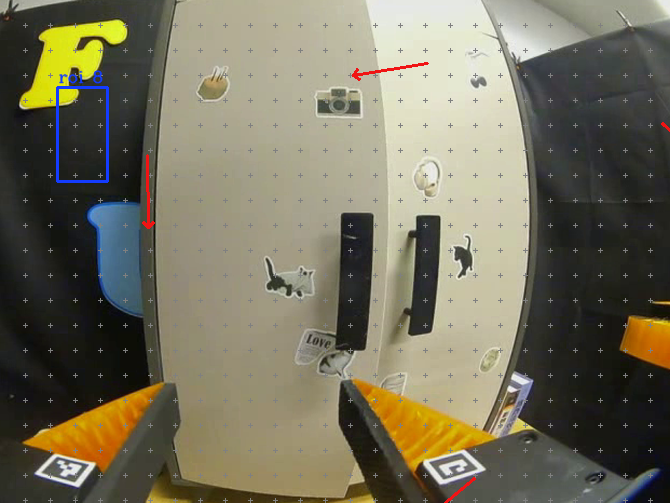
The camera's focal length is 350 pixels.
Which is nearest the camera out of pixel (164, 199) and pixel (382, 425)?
Pixel (382, 425)

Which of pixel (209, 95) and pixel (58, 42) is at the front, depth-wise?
Pixel (209, 95)

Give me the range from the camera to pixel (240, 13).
~303 mm

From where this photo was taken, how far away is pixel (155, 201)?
~323 mm

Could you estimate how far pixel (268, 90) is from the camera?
~311 mm

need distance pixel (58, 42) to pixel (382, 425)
~1136 mm

